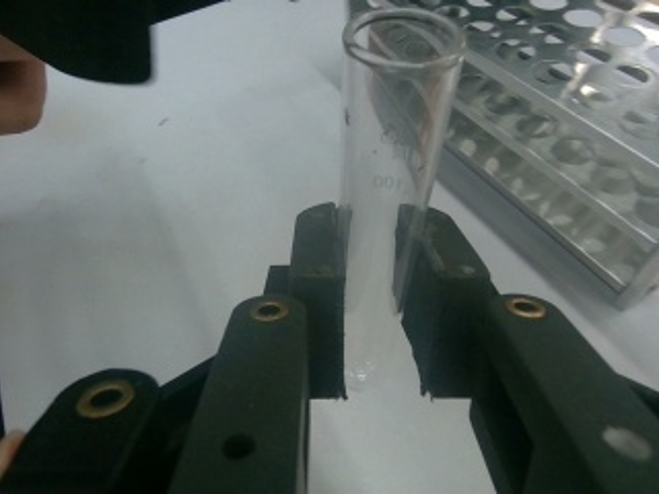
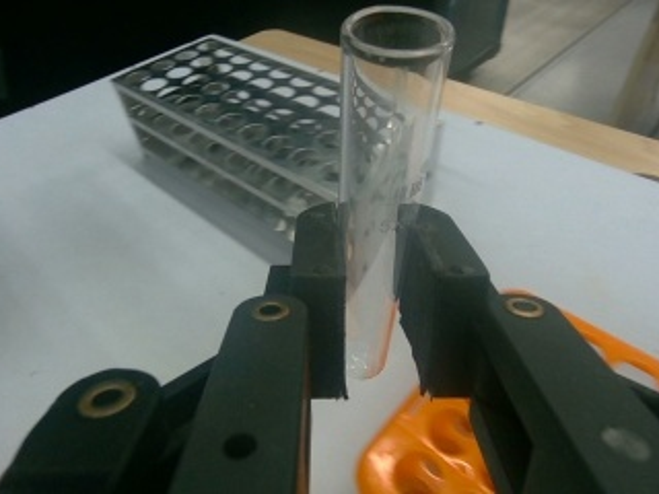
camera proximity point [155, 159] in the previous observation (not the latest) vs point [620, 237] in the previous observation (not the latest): Point [620, 237] in the previous observation (not the latest).
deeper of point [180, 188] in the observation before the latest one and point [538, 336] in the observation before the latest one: Point [180, 188] in the observation before the latest one.
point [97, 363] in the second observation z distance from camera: 25.8 centimetres.
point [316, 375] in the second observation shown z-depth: 8.1 centimetres.
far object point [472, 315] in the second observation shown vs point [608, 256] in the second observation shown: Point [608, 256] in the second observation shown.
